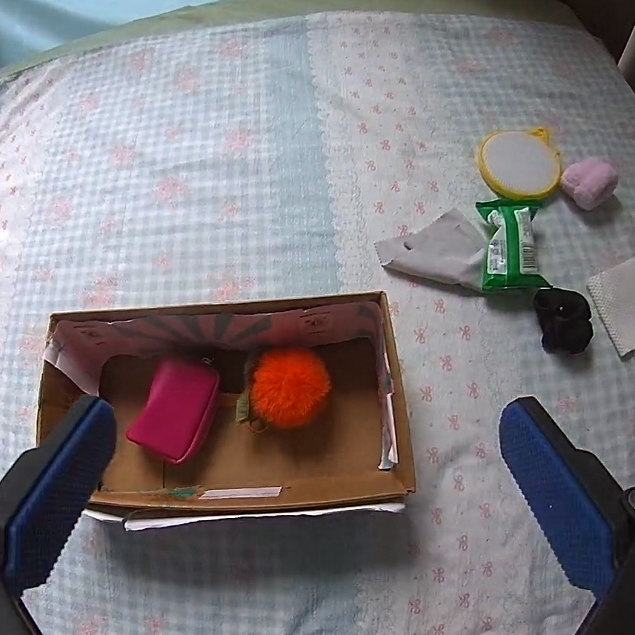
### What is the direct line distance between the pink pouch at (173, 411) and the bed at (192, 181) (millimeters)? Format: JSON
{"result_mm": 299}

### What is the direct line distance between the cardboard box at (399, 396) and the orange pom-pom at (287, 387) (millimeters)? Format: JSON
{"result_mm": 98}

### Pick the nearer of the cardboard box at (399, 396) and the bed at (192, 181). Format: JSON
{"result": "cardboard box"}

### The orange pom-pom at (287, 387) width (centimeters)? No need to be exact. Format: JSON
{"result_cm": 7}

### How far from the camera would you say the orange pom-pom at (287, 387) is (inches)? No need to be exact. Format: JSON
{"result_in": 15}

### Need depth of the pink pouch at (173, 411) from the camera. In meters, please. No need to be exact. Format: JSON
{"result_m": 0.40}

